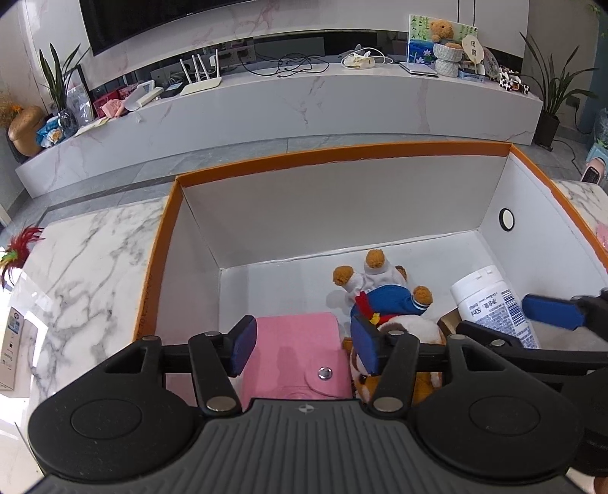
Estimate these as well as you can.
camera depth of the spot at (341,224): 9 in
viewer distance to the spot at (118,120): 40 in
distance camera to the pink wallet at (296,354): 7 in
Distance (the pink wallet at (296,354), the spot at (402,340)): 4 in
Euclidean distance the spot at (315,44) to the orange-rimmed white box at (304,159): 51 in
